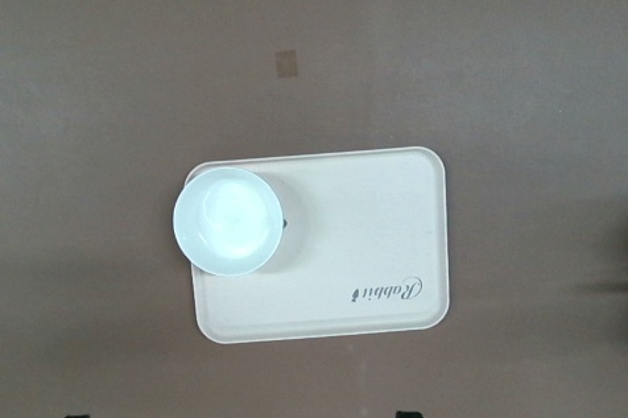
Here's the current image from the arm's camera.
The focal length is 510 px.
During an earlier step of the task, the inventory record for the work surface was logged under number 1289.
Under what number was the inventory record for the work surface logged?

The inventory record was logged under number 1289.

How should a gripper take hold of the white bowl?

Grasp it gently by the rim.

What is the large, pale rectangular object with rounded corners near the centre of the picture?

It is a cream-coloured tray bearing the word "Rabbit".

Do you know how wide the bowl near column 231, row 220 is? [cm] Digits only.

12.1

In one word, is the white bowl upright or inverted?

Upright

